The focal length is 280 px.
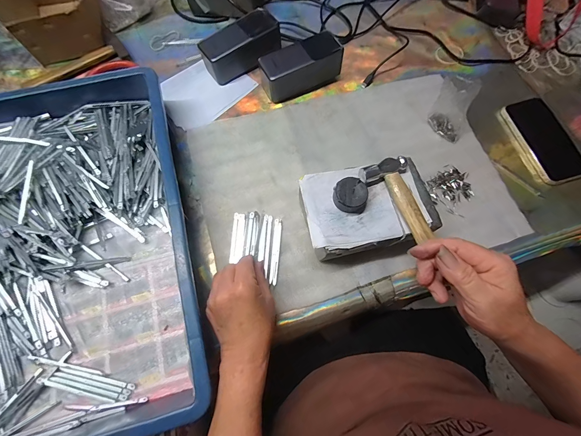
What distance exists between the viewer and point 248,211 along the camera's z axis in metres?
0.395

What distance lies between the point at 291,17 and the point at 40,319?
606 mm

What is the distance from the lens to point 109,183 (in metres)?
0.364

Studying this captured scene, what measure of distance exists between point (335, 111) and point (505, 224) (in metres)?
0.305

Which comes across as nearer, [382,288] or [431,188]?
[382,288]

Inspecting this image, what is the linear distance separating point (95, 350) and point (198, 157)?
0.917 feet

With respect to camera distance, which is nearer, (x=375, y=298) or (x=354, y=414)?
(x=354, y=414)

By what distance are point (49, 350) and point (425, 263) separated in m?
0.427

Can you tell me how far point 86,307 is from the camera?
0.342 m

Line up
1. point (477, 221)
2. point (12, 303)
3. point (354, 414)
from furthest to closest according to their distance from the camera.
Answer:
1. point (477, 221)
2. point (12, 303)
3. point (354, 414)

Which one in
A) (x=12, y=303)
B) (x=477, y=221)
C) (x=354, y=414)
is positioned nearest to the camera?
(x=354, y=414)

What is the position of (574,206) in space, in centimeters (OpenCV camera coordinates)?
(42.1, -1.7, 41.0)

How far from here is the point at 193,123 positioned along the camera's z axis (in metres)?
0.437

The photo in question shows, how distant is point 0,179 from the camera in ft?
1.147

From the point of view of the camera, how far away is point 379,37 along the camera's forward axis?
19.98 inches

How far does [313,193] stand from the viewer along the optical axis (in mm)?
341

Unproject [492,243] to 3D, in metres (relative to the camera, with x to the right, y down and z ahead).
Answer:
(0.286, 0.037, 0.393)

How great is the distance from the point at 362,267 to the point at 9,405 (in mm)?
428

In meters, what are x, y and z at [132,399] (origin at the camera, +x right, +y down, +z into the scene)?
(-0.177, 0.205, 0.312)

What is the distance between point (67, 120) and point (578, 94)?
836 mm

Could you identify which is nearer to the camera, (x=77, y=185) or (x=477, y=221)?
(x=77, y=185)

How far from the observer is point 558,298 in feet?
2.538

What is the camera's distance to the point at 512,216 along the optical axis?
402mm
